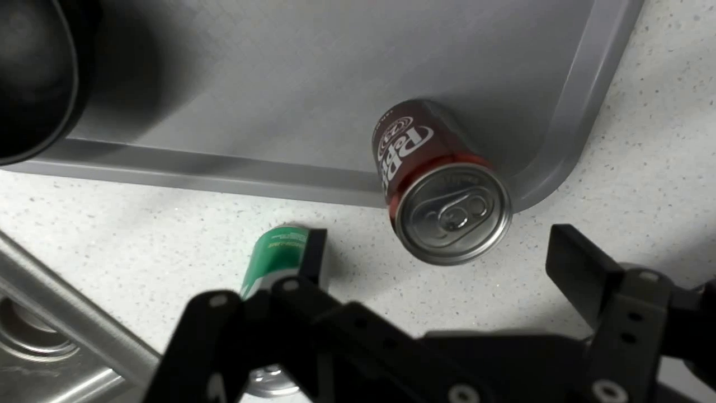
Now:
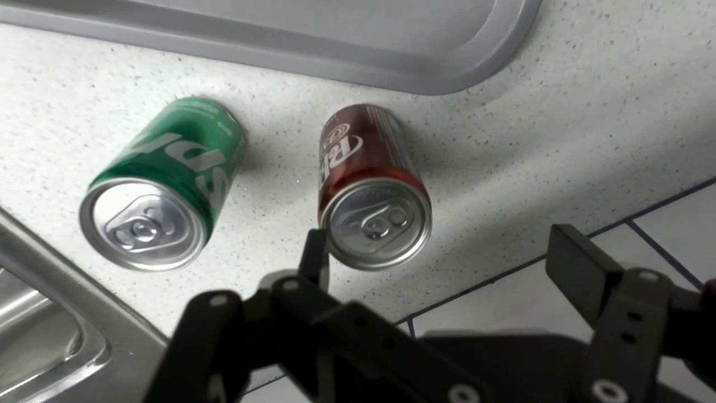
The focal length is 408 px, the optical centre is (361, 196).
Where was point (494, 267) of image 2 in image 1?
hidden
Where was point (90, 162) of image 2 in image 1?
[193, 277]
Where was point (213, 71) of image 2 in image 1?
[303, 203]
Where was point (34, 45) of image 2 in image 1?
[158, 192]
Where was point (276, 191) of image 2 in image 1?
[349, 294]
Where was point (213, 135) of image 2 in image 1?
hidden
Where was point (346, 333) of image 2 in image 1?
on the gripper
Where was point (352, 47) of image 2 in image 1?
hidden
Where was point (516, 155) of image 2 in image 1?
hidden
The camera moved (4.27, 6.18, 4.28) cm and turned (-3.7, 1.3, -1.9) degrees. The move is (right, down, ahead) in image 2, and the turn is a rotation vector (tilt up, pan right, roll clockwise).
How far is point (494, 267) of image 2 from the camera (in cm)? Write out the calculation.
Match in image 1: hidden, so can't triangulate
Estimated depth: about 35.4 cm
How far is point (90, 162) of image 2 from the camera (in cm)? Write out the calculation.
Match in image 1: (193, 277)
Lens distortion: small
Without the rotation = (193, 277) rotated by (3.7, -1.3, 1.9) degrees = (182, 245)
Disparity in x = 182 - 90 = 92 px
Pixels from centre = 182 - 361 = -179 px
Depth = (focal length * move right - pixels from centre * move ahead) / disparity = (408 * 4.27 - (-179) * 4.28) / 92 = (1742.16 - (-766.12)) / 92 = 2508.28 / 92 = 27.3 cm
